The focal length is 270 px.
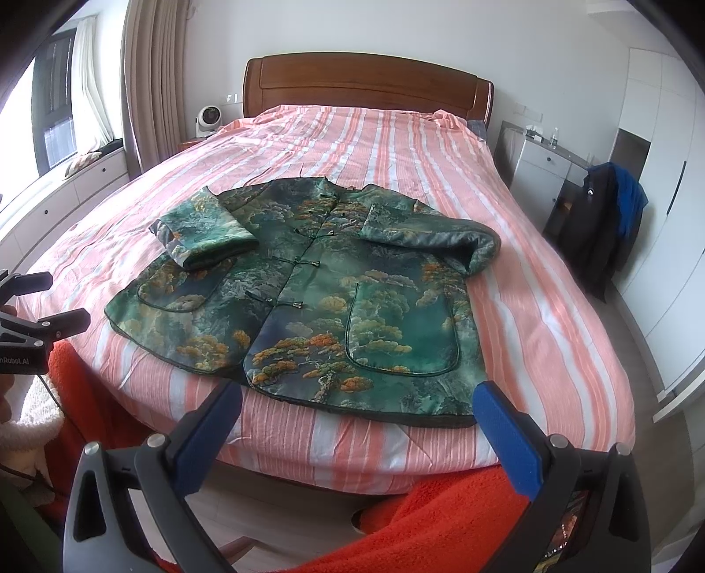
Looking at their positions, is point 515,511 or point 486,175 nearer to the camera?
point 515,511

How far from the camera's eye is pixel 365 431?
266mm

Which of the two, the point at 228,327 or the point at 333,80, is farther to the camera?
the point at 333,80

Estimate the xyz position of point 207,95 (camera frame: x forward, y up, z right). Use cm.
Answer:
(161.9, 186.6, -131.5)

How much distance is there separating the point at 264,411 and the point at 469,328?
0.265 m

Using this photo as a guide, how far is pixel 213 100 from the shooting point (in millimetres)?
1652

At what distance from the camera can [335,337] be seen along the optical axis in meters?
0.313

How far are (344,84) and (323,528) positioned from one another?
2.391 m

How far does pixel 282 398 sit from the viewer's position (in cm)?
25.2

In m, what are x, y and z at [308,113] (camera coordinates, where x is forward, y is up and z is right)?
(1.457, 1.260, -0.306)

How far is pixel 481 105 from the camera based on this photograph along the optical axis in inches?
59.12

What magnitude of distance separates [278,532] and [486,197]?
1.211m

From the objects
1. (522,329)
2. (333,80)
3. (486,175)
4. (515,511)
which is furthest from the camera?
(333,80)

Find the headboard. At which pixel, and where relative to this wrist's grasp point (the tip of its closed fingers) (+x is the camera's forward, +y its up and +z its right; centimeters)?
(366, 83), offset (136.2, 164.1, 8.2)

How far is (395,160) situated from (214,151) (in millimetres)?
799

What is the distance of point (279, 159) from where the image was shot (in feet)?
3.103

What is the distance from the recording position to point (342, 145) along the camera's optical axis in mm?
1163

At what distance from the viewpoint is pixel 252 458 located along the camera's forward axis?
274 millimetres
